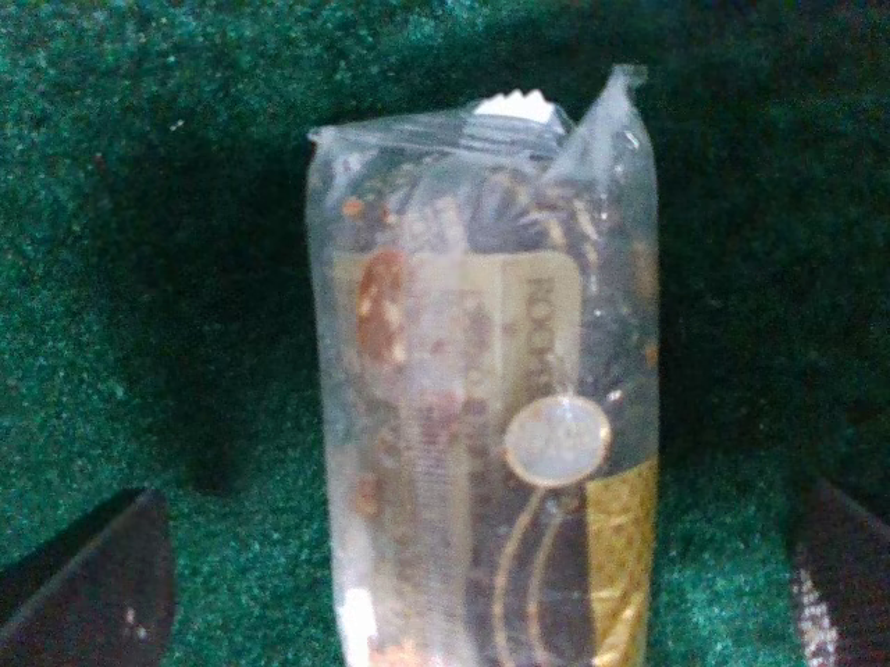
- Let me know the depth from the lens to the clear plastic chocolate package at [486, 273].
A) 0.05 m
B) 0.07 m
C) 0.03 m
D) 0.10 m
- D
